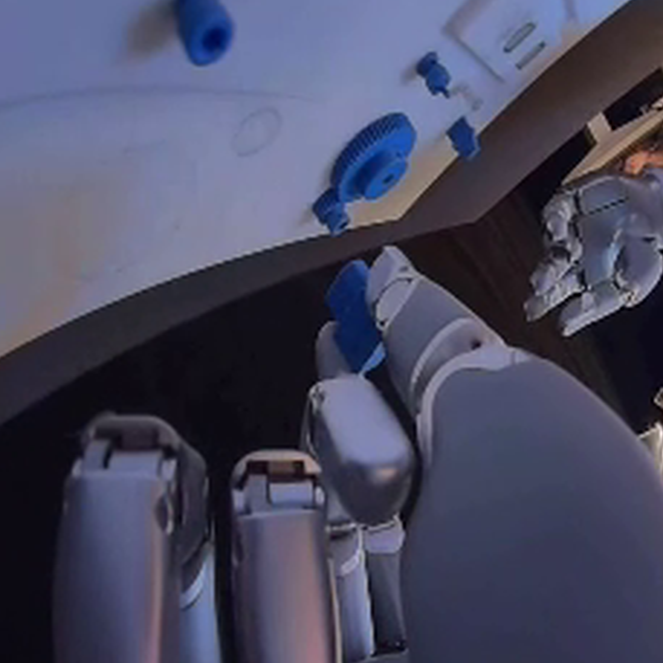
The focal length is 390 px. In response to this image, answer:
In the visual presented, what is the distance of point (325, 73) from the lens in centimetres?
16.4

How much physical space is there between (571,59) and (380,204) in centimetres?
20.7

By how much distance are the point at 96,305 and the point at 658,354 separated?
3037mm

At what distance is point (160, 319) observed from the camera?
0.259 meters

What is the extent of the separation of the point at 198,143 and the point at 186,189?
0.023 meters

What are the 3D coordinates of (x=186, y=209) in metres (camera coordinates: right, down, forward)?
(-0.069, -0.046, 0.181)

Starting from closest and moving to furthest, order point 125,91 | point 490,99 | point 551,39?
point 125,91, point 551,39, point 490,99

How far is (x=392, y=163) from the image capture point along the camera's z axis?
0.234 m

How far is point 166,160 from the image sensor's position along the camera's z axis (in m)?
0.146

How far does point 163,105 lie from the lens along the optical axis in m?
0.124

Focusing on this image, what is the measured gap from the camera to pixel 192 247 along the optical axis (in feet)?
0.687

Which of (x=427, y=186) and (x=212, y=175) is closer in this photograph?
(x=212, y=175)

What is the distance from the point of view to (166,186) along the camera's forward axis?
15.8 cm

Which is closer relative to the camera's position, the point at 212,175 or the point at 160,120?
the point at 160,120

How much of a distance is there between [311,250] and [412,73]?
0.169 meters

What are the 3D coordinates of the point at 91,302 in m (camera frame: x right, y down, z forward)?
(-0.118, -0.015, 0.178)

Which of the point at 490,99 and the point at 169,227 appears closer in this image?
the point at 169,227

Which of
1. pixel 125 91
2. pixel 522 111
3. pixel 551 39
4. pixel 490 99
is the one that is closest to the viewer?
pixel 125 91

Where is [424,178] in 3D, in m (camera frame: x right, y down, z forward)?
(0.081, -0.116, 0.351)

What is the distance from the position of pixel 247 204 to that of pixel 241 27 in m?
0.101

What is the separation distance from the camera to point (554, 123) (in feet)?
1.489

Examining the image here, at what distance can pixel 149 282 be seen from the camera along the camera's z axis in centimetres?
20.4

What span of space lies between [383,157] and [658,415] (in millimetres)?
3043
